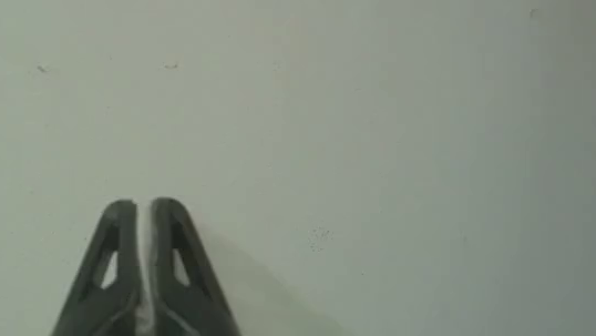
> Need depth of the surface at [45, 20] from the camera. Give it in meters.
The depth is 0.135 meters.
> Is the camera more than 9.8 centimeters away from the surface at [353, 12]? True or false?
true
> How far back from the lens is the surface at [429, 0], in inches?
Approximately 7.6 inches.
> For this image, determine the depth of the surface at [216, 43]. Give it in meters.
It's 0.156 meters away.
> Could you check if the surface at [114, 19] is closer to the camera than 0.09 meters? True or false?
false
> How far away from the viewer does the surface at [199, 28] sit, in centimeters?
About 15.5 centimeters.
